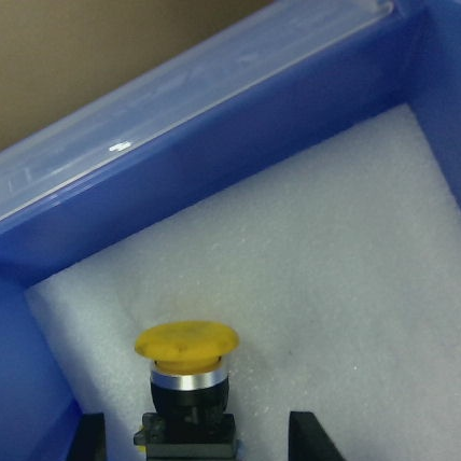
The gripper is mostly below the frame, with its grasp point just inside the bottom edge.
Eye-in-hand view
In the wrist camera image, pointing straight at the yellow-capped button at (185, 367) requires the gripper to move up.
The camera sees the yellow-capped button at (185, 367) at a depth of 0.186 meters.
